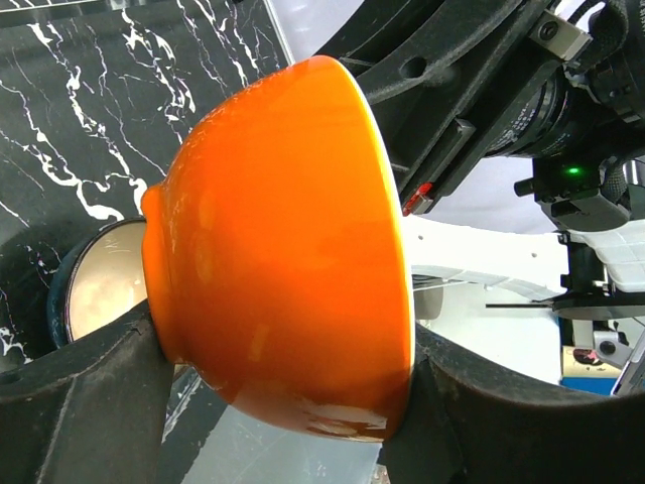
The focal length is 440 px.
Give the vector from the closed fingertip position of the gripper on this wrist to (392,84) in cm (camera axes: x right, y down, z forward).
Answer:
(4.2, -7.4, 0.7)

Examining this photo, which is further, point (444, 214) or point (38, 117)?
point (444, 214)

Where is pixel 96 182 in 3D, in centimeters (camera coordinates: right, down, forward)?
(-18.4, -4.9, 33.7)

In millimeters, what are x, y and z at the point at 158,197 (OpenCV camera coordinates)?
(-42, -12, 109)

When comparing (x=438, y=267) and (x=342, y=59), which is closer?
(x=342, y=59)

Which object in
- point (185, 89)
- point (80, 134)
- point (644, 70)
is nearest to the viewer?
point (644, 70)

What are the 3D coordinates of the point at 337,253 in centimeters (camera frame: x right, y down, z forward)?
(0.3, 0.2, 8.5)

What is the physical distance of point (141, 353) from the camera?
0.295 ft

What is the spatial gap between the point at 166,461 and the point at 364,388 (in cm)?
3.5

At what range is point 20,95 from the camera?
11.43 inches

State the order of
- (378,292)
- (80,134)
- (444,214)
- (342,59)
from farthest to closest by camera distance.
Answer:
(444,214)
(80,134)
(342,59)
(378,292)

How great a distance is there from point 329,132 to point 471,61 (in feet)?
0.32

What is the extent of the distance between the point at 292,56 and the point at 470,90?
550 millimetres

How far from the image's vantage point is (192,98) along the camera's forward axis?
1.455 feet

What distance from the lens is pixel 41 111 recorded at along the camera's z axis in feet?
0.99

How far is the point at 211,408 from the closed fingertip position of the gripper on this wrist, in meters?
0.32

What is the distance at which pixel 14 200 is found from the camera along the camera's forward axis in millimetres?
281

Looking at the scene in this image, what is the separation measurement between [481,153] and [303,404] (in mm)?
137

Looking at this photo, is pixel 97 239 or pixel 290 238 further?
pixel 97 239

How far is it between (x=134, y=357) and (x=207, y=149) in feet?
0.16

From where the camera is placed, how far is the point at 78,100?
1.080 feet

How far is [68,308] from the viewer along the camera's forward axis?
0.24 m

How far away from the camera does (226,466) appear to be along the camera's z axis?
0.44 m

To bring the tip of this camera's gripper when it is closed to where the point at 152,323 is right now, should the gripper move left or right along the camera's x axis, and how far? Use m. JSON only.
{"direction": "left", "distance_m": 0.023}

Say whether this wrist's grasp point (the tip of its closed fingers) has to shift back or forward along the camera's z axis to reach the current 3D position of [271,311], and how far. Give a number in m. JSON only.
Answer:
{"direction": "back", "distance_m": 0.061}

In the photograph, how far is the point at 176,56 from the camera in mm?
429

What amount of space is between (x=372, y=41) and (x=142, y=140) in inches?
11.12
